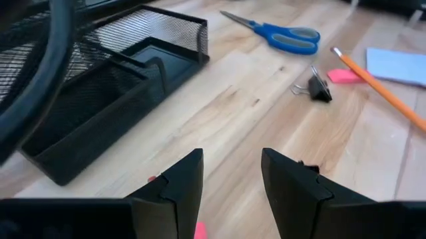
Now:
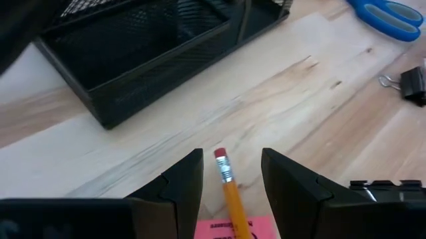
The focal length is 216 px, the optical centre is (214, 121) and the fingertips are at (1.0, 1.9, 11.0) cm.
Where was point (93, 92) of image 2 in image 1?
[41, 157]
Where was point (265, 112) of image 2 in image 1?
[196, 140]
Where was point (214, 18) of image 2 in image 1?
[138, 79]
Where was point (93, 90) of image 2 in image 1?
[41, 155]
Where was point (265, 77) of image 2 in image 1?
[195, 111]
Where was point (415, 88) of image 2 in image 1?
[317, 90]
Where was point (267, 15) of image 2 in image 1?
[191, 63]
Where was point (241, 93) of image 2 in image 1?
[175, 129]
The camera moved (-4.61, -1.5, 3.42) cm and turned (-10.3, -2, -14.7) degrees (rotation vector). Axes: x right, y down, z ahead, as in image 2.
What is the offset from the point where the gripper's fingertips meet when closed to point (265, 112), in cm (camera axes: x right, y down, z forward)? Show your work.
Match in image 1: (196, 140)
Lens distortion: small
Corrected for the turn = (196, 140) rotated by (10.3, 2, 14.7) degrees = (204, 97)
Shift in x = 204 − 265 = -61 px
Pixels from centre = 204 − 214 = -10 px
Depth = (focal length × move right − pixels from centre × move ahead) ÷ shift = (216 × (-4.61) − (-10) × 3.42) ÷ (-61) = (-995.76 − (-34.2)) ÷ (-61) = -961.56 ÷ (-61) = 15.8 cm
Right of the camera = (x − centre x) × depth ÷ focal length = (265 − 214) × 15.8 ÷ 216 = 3.7 cm
Down from the camera = (y − centre y) × depth ÷ focal length = (112 − 121) × 15.8 ÷ 216 = -0.7 cm
Offset = (right, down, depth) − fingertips = (3.7, -0.7, 15.8) − (1.0, 1.9, 11.0) = (2.7, -2.6, 4.8) cm
Between the fingers? no
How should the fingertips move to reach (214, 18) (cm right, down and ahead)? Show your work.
Match in image 1: (138, 79)
Lens distortion: small
Corrected for the turn = (138, 79) rotated by (10.3, 2, 14.7) degrees = (161, 20)
Shift in x = 161 − 214 = -53 px
Pixels from centre = 161 − 214 = -53 px
Depth = (focal length × move right − pixels from centre × move ahead) ÷ shift = (216 × (-4.61) − (-53) × 3.42) ÷ (-53) = (-995.76 − (-181.26)) ÷ (-53) = -814.5 ÷ (-53) = 15.4 cm
Right of the camera ≈ 0.0 cm
Down from the camera ≈ -7.5 cm
Offset = (right, down, depth) − fingertips = (0.0, -7.5, 15.4) − (1.0, 1.9, 11.0) = (-1.0, -9.4, 4.4) cm
Between the fingers? no
